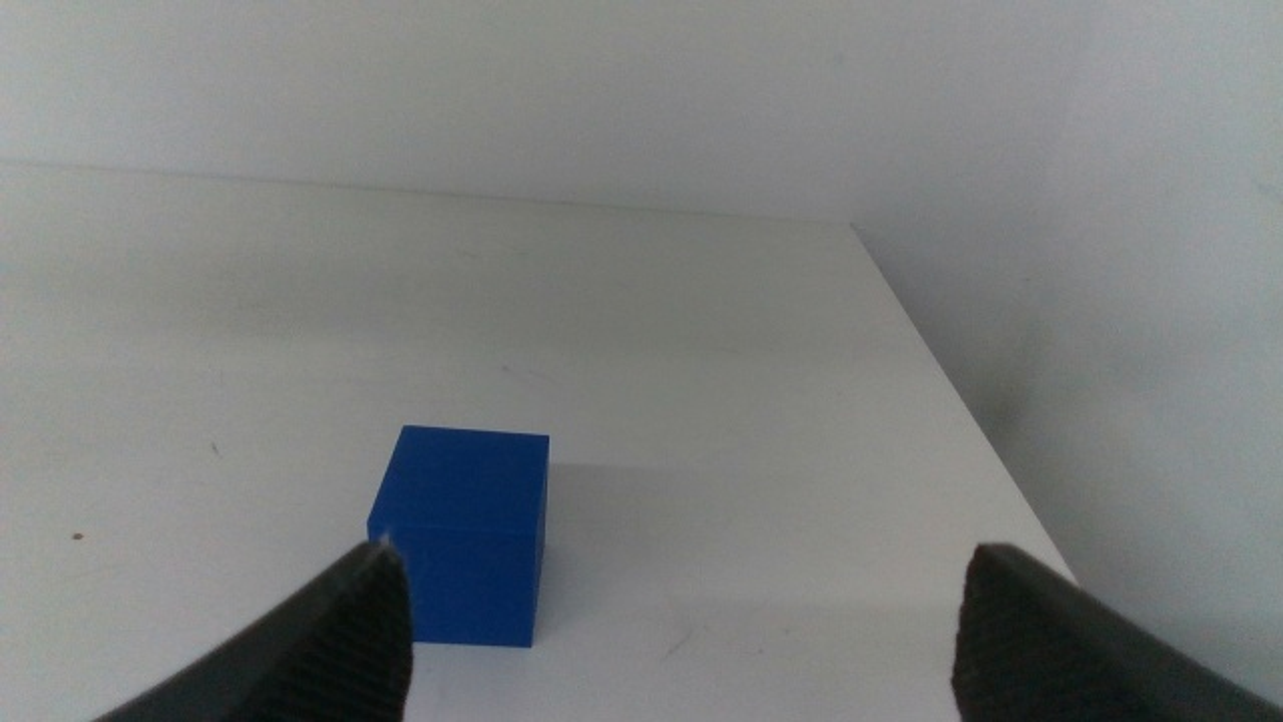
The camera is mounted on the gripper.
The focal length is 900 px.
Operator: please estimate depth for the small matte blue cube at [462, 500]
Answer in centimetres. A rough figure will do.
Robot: 28 cm
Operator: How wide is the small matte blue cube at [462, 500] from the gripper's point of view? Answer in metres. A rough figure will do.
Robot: 0.05 m
